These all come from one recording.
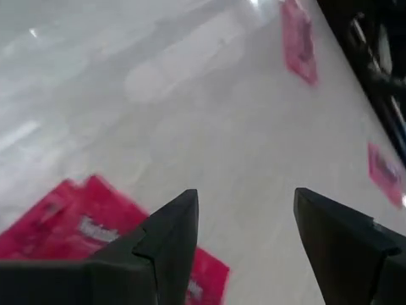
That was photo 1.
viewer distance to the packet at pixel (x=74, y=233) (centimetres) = 12
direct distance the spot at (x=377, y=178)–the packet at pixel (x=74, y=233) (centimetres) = 42
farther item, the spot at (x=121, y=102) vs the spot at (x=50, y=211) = spot at (x=121, y=102)
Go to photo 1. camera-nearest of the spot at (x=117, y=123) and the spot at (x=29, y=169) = spot at (x=29, y=169)
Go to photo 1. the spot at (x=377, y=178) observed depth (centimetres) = 39
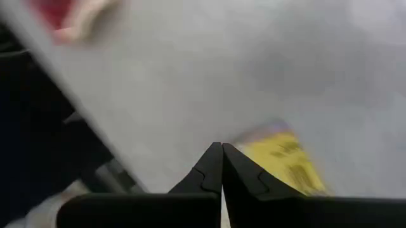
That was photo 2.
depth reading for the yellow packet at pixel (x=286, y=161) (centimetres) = 16
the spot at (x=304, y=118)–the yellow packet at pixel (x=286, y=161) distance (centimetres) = 4
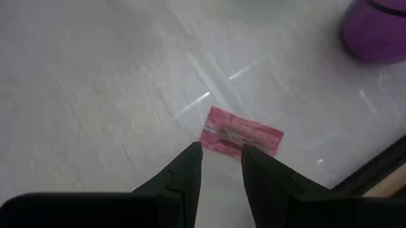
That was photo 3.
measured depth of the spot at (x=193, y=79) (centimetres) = 31
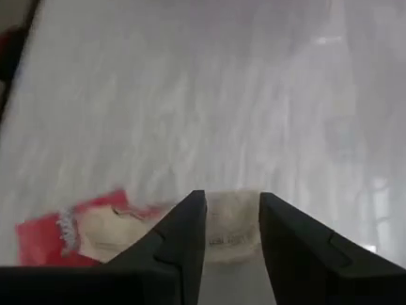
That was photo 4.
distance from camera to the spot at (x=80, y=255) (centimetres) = 13
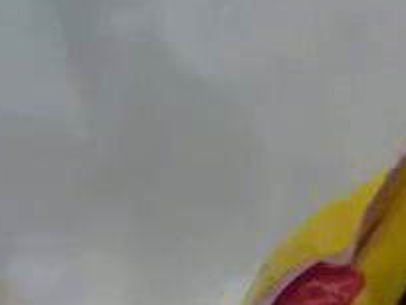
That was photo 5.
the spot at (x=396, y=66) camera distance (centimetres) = 17
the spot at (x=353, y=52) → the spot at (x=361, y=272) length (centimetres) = 10
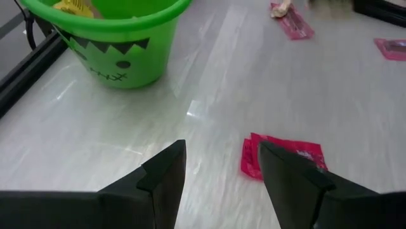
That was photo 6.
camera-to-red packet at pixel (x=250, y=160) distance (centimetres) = 27
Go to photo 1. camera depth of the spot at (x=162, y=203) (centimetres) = 16
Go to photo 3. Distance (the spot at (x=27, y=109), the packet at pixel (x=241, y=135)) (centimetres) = 32
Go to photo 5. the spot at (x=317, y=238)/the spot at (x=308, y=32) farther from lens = spot at (x=308, y=32)
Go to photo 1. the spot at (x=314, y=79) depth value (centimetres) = 33
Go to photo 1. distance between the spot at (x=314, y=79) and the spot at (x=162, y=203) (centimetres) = 26
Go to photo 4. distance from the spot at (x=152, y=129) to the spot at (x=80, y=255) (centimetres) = 7
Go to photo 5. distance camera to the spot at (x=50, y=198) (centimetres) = 19
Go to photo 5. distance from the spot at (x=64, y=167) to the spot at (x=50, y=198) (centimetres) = 1
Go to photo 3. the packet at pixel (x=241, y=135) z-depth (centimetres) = 30
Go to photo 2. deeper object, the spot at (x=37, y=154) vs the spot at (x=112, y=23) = spot at (x=37, y=154)
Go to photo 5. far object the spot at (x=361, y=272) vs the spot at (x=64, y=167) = spot at (x=64, y=167)
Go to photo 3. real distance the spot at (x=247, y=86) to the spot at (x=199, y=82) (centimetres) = 7
